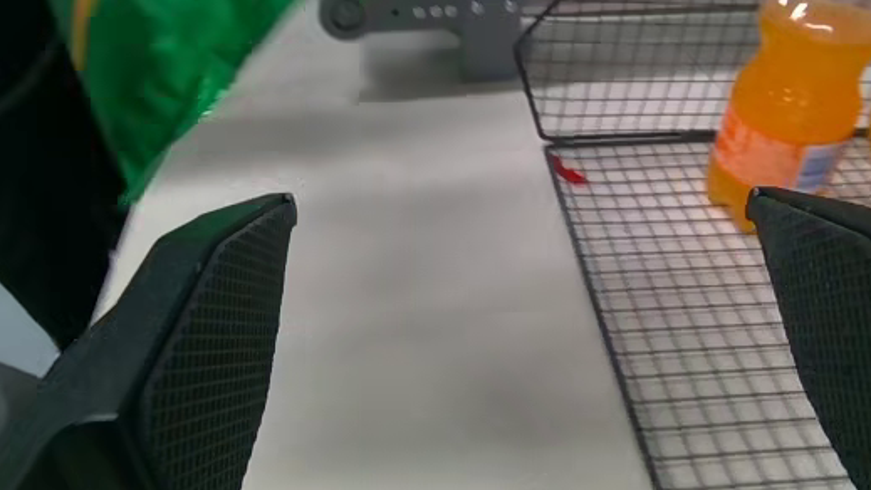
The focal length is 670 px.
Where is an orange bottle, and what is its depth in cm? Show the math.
Location: (789, 123)
Edges: (755, 55), (860, 95)
Apparent span = sqrt((860 - 755)**2 + (95 - 55)**2) = 112 px
Physical span ~ 5.1 cm
Distance = focal length * physical span / apparent span = 670 * 5.1 / 112 = 30.5 cm
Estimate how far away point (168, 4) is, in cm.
14.4
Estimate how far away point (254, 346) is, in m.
0.08
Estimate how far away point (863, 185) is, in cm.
39.9
